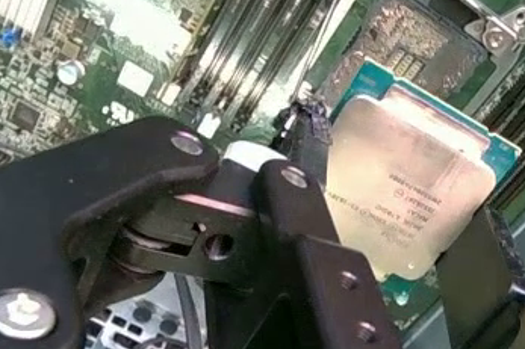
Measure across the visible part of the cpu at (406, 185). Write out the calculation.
Actual size ≈ 4.2 cm
Edge pixels: (331, 140), (467, 222)
Apparent size = √((467 − 331)² + (222 − 140)²) = 159 px
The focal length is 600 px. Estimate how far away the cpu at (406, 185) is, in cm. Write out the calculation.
Distance from the camera = focal length × actual size / apparent size = 600 × 4.2 / 159 = 15.8 cm
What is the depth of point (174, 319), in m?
0.36
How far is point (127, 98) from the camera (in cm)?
27.1
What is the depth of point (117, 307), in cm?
34.8
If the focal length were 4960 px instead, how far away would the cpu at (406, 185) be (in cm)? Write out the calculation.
Distance from the camera = focal length × actual size / apparent size = 4960 × 4.2 / 159 = 131.0 cm
